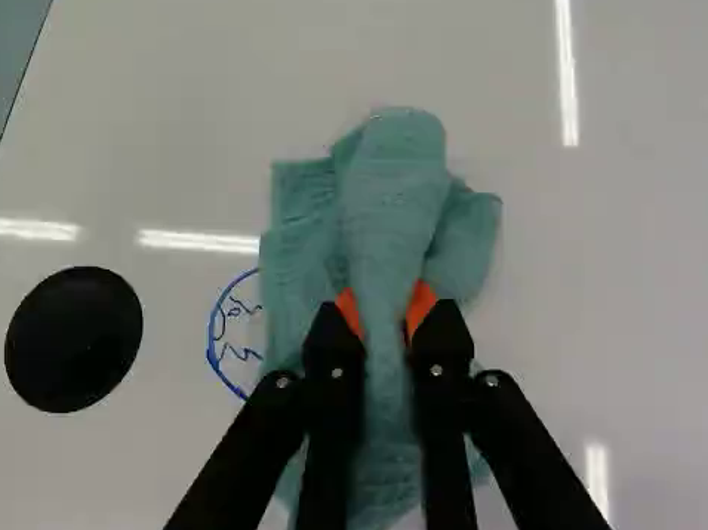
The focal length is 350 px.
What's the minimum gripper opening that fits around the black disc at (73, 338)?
90 millimeters
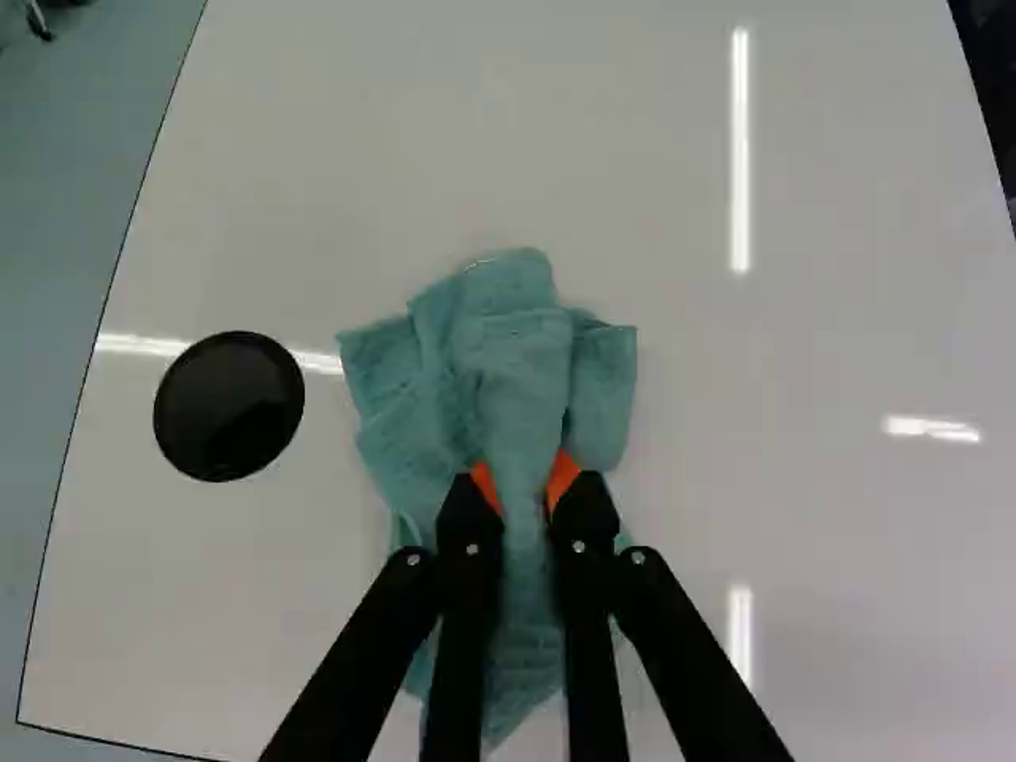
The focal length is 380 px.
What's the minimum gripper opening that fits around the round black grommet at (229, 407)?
93 millimeters
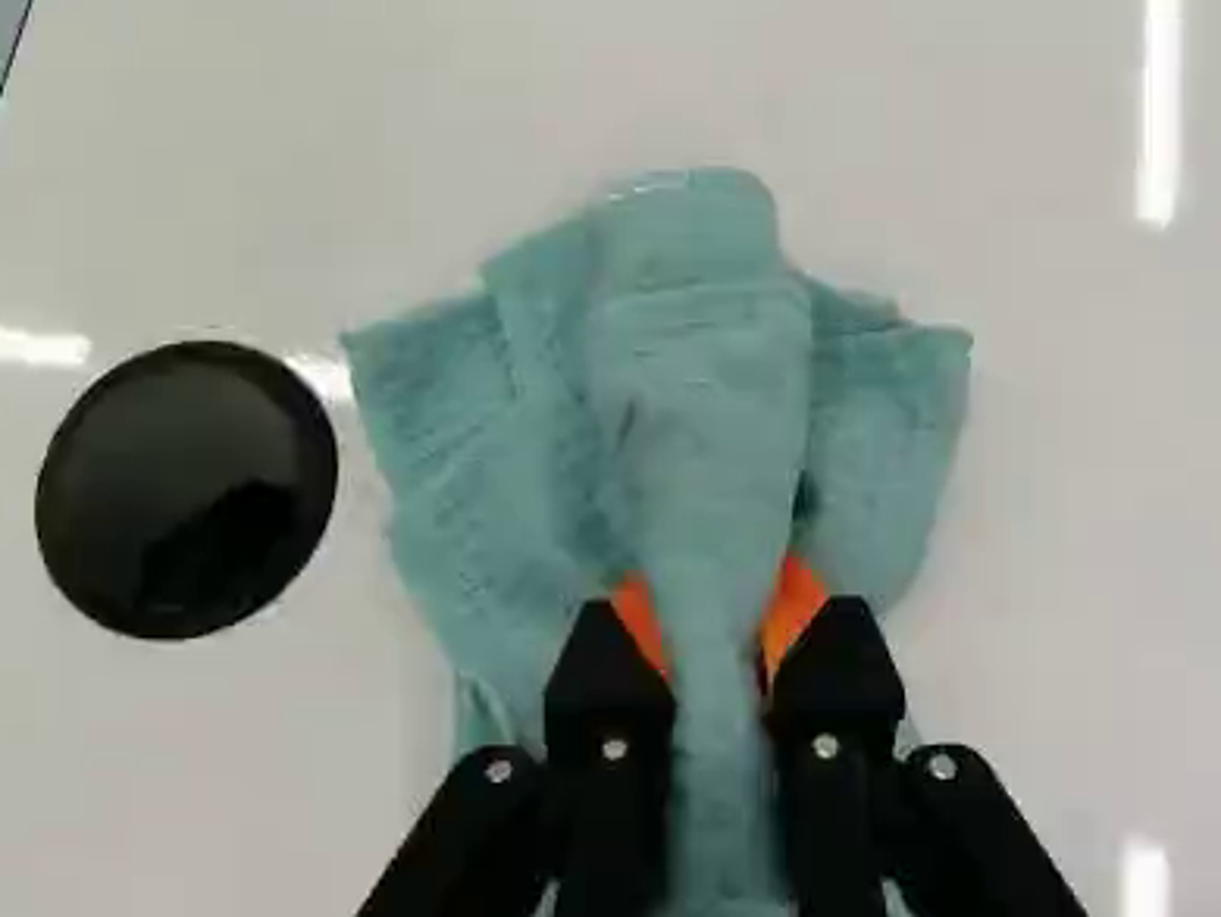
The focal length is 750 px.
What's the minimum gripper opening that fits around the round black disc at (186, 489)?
92 millimeters
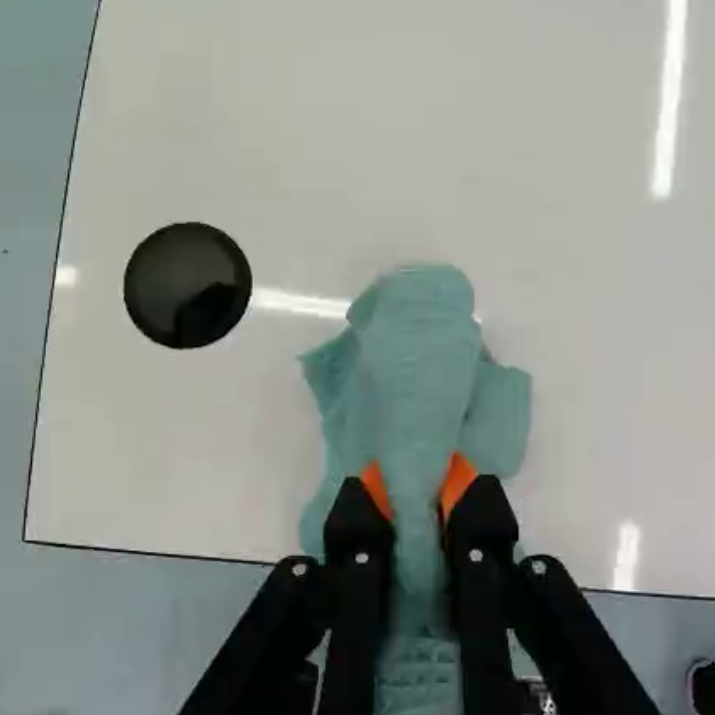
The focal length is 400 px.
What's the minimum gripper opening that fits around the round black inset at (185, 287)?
90 millimeters
